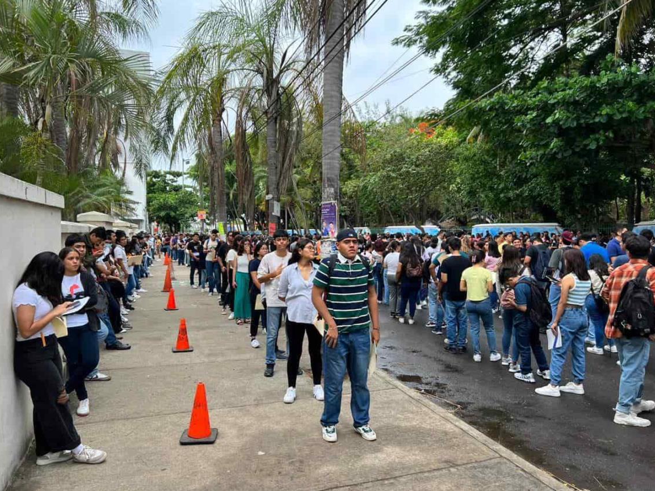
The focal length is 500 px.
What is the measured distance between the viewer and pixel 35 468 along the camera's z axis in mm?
3919

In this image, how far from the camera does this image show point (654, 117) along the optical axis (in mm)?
13101

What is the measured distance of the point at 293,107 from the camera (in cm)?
1576

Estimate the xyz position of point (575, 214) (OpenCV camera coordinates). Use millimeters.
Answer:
(9858, -1251, 20017)

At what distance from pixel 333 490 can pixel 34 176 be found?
6.66 m

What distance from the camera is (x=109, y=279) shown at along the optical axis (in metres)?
8.65

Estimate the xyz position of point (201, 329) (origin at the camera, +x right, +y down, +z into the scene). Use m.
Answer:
(-2.41, 1.61, 9.64)

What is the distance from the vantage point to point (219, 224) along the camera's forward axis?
19676mm

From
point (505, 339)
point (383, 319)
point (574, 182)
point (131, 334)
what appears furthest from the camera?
point (574, 182)

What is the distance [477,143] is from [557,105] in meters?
10.2

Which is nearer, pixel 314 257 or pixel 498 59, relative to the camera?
pixel 314 257

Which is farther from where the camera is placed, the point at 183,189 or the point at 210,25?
the point at 183,189

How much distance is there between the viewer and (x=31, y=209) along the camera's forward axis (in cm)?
466

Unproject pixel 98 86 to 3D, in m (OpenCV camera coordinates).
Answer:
(-4.14, -2.88, 9.12)

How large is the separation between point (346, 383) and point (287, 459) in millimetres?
2175

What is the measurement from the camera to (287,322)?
5.61 metres

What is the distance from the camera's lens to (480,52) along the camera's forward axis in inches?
735

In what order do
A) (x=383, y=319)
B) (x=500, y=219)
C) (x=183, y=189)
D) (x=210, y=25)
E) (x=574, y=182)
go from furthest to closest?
(x=183, y=189)
(x=500, y=219)
(x=574, y=182)
(x=210, y=25)
(x=383, y=319)

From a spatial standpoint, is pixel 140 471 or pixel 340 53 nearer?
pixel 140 471

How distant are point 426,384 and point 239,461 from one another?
3.04m

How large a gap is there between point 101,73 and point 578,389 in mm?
9355

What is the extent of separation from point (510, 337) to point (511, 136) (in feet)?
38.1

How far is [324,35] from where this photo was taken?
387 inches
